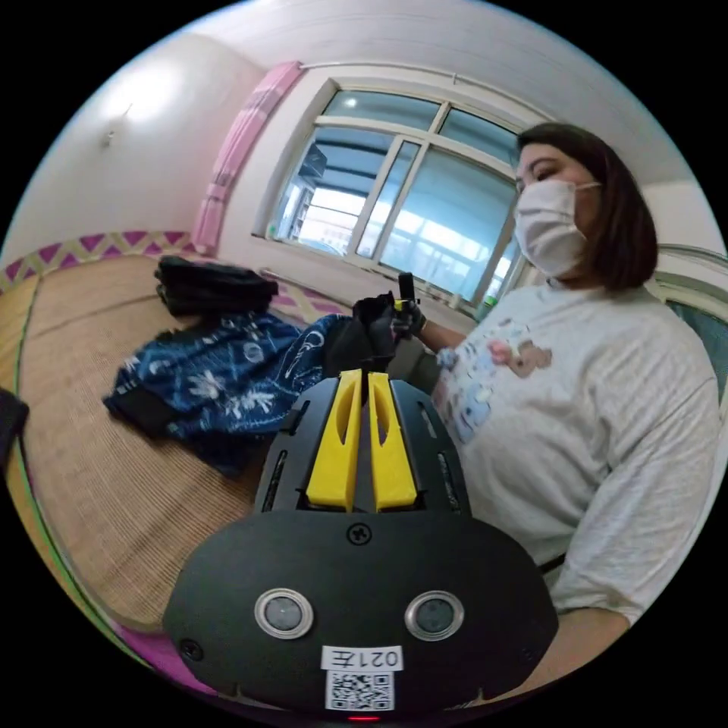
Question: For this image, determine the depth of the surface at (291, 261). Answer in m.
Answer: ~1.62 m

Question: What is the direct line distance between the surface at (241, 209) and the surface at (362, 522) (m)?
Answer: ~2.57 m

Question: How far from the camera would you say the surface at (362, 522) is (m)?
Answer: ~0.05 m

